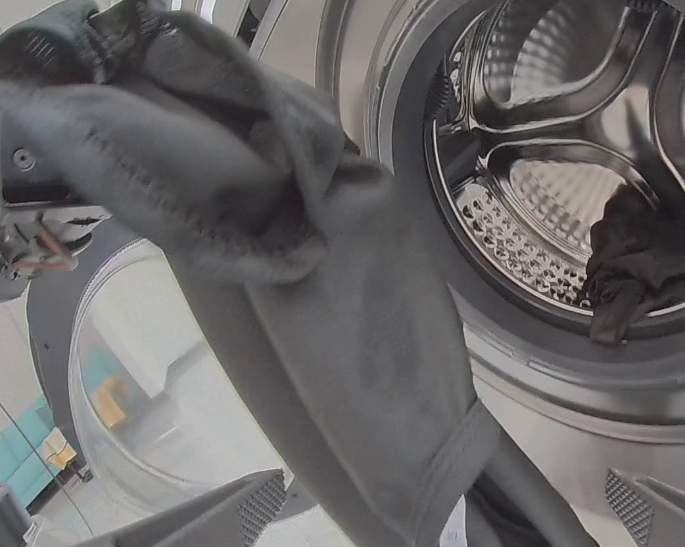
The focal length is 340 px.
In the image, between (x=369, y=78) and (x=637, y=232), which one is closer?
(x=369, y=78)

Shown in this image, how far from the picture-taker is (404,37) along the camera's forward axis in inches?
8.22

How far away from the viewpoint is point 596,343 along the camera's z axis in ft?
0.826

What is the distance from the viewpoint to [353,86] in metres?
0.278

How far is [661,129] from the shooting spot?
0.890 feet

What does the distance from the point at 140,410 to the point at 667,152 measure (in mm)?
688

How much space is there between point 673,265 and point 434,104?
0.282 metres

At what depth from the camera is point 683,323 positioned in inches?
7.32

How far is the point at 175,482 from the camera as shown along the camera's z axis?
36.9 centimetres

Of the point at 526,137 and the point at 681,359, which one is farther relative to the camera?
the point at 526,137

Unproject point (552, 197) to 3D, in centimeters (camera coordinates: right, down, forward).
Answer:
(33.0, -13.1, 47.5)

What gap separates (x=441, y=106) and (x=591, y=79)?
23.5 centimetres

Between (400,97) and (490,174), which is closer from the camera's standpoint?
(400,97)

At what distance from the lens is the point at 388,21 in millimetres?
217

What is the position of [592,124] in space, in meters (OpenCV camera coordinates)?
(0.309, -0.205, 0.346)

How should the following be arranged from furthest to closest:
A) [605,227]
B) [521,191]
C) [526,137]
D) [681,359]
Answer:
[521,191] → [526,137] → [605,227] → [681,359]

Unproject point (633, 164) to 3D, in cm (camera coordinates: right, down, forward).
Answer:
(36.0, -15.3, 32.5)

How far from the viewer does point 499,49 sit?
0.424 metres

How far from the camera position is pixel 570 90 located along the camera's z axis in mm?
350

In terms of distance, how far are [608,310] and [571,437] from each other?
0.482 feet

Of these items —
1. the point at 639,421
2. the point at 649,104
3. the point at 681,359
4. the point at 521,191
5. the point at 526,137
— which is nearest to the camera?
the point at 681,359

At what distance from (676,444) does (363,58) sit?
1.383 ft

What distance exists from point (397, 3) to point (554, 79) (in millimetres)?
303
